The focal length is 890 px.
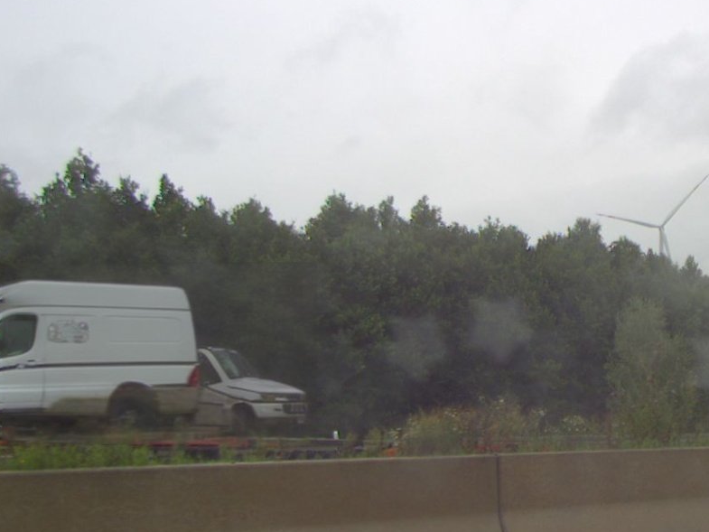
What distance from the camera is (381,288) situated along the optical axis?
57867mm

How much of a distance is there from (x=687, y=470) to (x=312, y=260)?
5093 cm

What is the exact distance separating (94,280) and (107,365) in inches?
58.7

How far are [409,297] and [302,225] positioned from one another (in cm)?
829

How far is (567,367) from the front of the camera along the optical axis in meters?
60.9

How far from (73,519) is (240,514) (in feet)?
3.32

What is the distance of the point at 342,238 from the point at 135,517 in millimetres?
51674

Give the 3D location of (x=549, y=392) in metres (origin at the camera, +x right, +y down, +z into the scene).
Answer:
(13.25, 8.20, 59.33)

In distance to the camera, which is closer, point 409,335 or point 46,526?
point 46,526

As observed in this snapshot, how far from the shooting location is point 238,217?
5580 cm

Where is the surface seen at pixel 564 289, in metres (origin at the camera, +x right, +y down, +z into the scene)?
(14.71, 1.45, 61.41)

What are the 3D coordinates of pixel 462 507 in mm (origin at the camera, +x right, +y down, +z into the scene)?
(828, 1780, 6733)

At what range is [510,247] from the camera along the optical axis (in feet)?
213

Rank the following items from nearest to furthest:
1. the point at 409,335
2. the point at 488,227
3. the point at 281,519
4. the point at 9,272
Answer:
the point at 281,519, the point at 9,272, the point at 409,335, the point at 488,227

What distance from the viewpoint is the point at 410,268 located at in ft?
191

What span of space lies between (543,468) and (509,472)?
341 millimetres

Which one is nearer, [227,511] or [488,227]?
[227,511]

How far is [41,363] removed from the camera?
56.0ft

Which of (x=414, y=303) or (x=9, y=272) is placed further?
(x=414, y=303)

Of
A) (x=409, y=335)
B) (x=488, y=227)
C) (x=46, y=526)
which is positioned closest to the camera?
(x=46, y=526)

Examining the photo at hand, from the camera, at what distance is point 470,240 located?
62147mm

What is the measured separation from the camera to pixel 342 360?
61.6 feet

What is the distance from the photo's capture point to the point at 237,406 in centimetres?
1790
